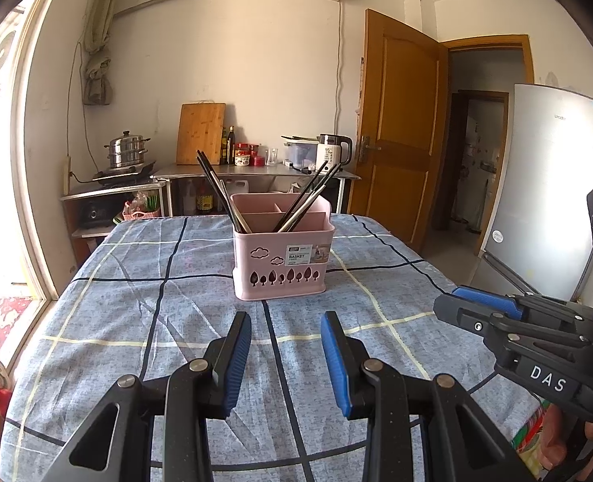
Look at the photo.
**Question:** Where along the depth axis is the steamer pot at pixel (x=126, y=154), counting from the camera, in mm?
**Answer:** 1139 millimeters, roughly.

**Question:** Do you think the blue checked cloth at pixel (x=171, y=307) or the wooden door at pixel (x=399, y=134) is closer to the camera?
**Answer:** Should be the blue checked cloth.

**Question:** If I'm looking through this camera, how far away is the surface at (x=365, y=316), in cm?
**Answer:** Roughly 34.7 centimeters from the viewpoint.

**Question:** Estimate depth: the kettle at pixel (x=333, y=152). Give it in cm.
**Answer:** The depth is 134.9 centimeters.

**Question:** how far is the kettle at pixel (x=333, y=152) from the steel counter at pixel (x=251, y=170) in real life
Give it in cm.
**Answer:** I get 48.9 centimeters.

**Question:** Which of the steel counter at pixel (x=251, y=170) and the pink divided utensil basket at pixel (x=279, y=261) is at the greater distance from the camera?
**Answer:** The steel counter sits farther back.

